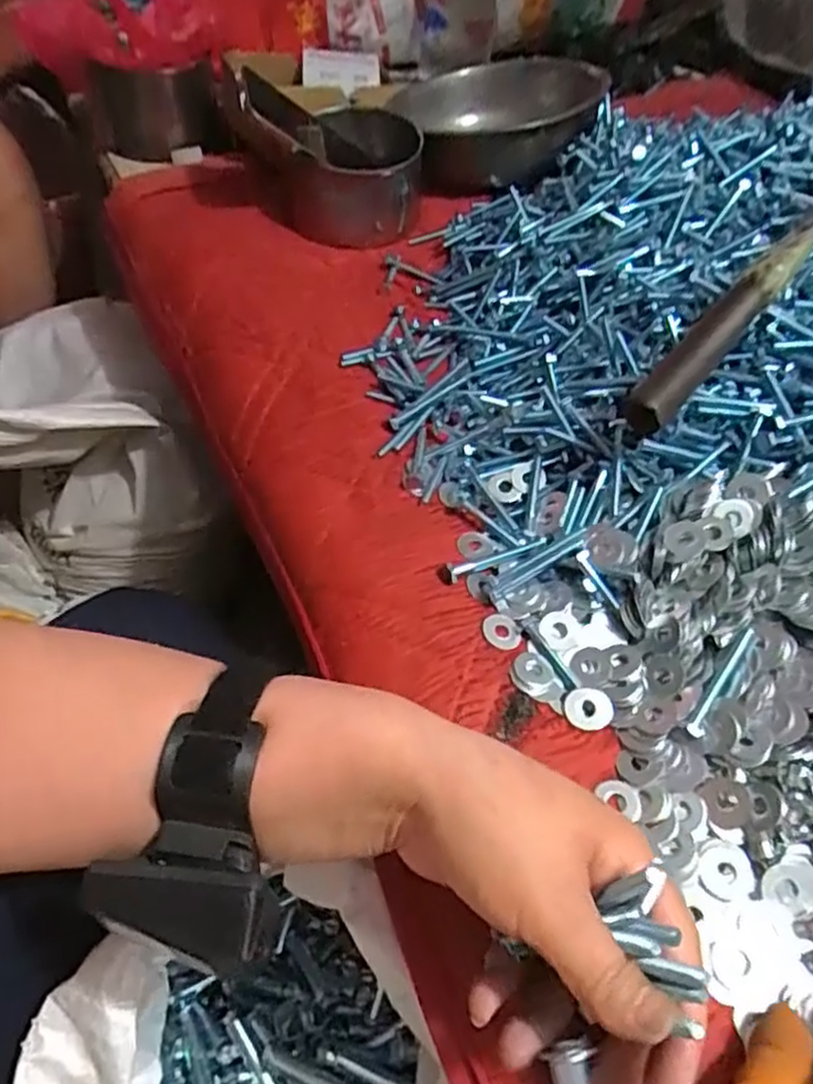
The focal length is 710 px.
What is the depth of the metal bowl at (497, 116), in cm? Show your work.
Endpoints: (410, 121), (607, 72)
Physical size ≈ 21.4 cm
Size in pixels = √((607 − 410)² + (121 − 72)²) = 203 px
Depth = focal length × physical size ÷ size in pixels = 710 × 21.4 ÷ 203 = 74.8 cm
